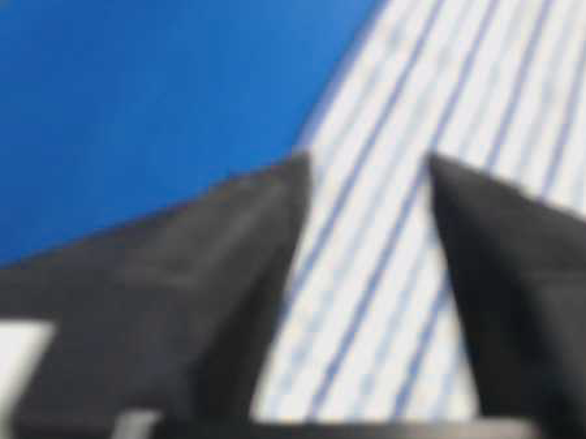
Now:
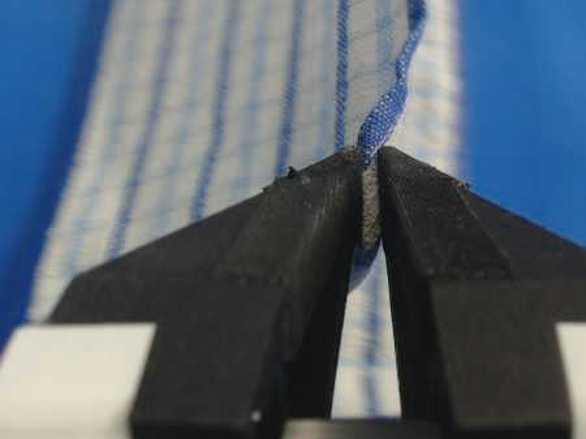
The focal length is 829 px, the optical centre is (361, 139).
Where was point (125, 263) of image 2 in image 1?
on the gripper
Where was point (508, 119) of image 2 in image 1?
out of view
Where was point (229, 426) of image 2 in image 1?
on the gripper
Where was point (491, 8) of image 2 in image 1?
out of view
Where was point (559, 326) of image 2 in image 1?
on the gripper
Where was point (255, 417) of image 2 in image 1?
on the gripper
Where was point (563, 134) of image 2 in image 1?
out of view
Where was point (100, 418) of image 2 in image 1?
on the gripper
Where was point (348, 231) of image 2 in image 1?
on the gripper
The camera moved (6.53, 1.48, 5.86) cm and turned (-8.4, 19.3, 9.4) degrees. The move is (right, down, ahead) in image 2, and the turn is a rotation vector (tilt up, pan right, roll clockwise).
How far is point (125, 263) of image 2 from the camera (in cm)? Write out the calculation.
Match in image 1: it moves with the camera, so can't triangulate
Depth by eye ≈ 9.7 cm
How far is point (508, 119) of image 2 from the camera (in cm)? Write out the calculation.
Match in image 1: out of view, so can't triangulate
Depth by eye ≈ 32.3 cm
